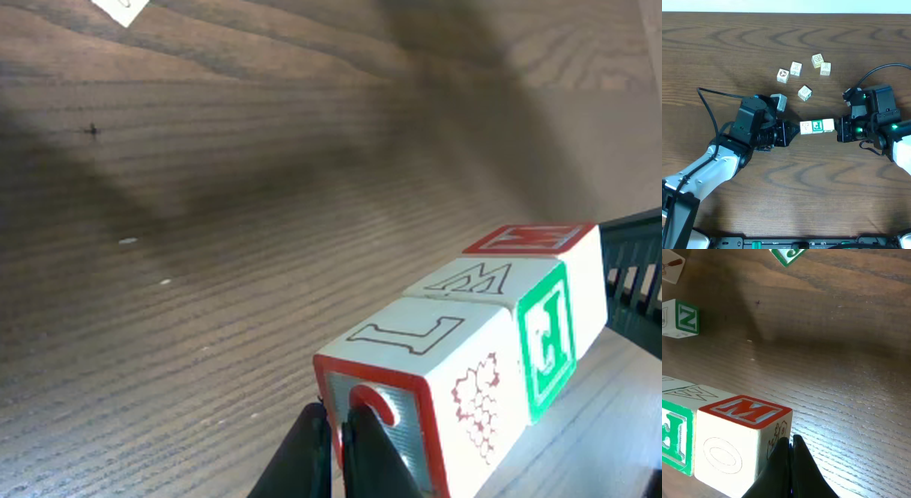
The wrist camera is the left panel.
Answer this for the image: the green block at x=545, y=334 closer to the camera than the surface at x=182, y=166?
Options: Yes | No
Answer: Yes
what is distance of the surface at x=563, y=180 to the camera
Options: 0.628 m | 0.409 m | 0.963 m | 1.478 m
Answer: 0.409 m
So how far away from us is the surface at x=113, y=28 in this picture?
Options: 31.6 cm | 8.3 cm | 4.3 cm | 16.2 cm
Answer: 16.2 cm
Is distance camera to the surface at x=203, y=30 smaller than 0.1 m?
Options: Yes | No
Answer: No
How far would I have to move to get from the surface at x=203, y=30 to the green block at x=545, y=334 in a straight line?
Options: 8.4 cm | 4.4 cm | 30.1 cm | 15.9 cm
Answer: 15.9 cm
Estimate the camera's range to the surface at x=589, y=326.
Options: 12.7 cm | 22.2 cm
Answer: 12.7 cm
